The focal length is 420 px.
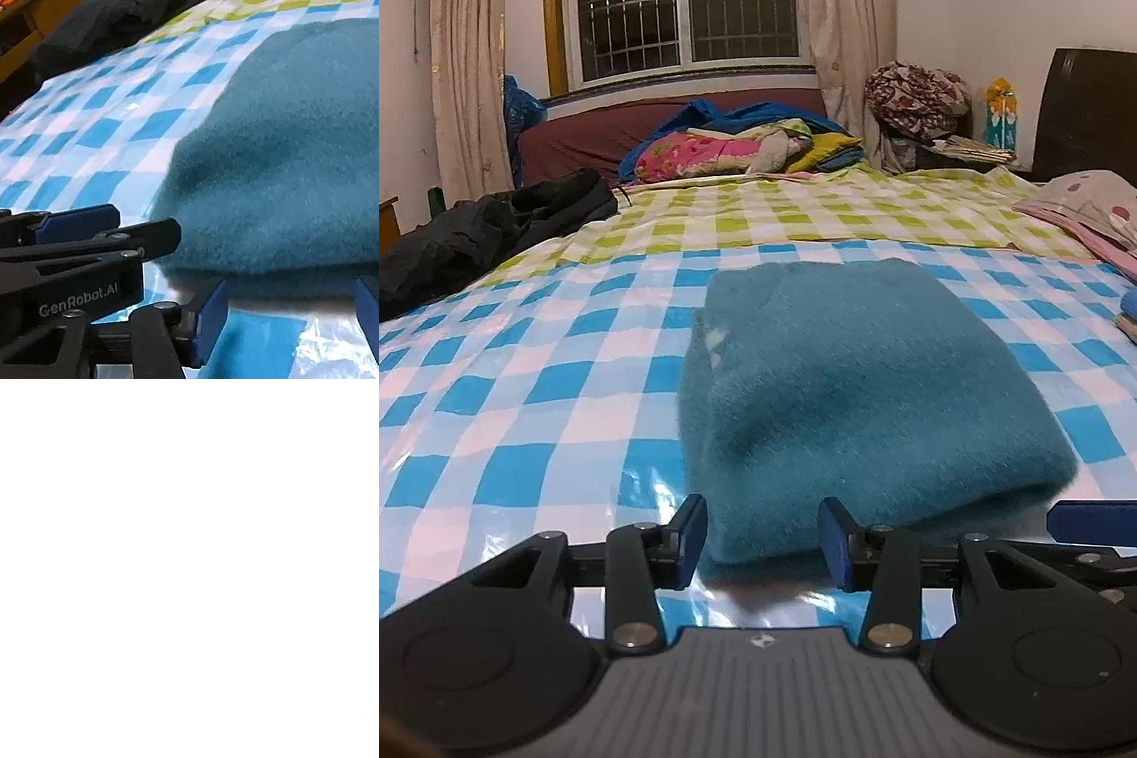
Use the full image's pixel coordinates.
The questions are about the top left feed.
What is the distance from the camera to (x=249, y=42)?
56.8 cm

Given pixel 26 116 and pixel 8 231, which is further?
pixel 26 116

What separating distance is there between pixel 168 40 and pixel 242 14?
15.1 centimetres

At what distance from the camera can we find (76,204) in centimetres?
42.3

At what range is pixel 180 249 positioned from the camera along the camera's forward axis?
0.795 ft

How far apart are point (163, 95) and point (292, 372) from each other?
417mm

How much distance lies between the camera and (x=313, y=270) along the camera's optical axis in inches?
8.34

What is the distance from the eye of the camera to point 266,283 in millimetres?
236

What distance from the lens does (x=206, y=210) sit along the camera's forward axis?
244 mm

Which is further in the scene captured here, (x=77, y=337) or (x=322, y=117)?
(x=322, y=117)

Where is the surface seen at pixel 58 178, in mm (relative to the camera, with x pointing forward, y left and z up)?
(506, 165, 13)

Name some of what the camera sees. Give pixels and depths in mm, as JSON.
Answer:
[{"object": "teal fuzzy garment", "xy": [346, 146], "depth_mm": 221}]

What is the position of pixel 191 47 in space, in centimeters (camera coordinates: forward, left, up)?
(65.8, 0.4, 23.0)

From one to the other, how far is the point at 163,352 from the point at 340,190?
0.520ft

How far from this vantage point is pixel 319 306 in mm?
223

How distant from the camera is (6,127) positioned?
0.84m

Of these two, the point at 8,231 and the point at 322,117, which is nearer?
the point at 8,231

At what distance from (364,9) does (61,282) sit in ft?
1.88
